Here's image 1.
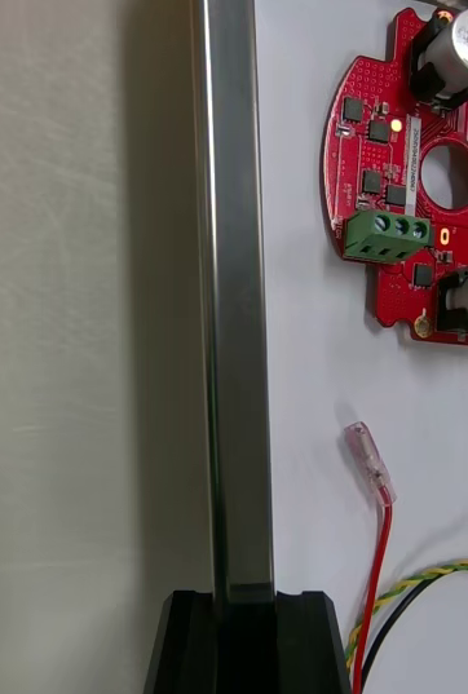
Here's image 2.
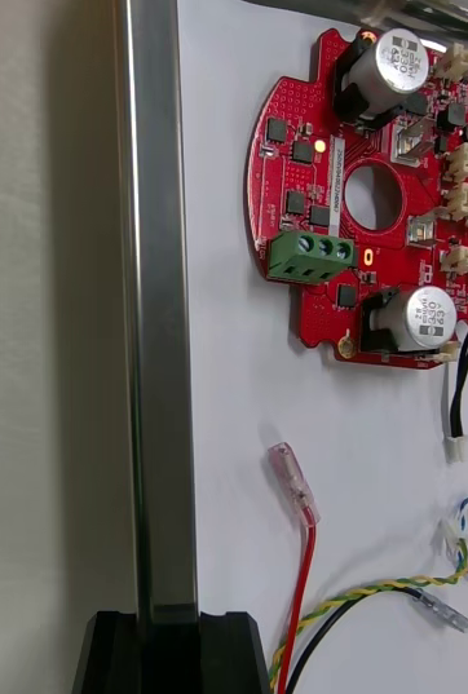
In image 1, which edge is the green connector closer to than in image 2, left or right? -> Right
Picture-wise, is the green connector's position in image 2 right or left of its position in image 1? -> Left
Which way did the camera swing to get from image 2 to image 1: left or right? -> Left
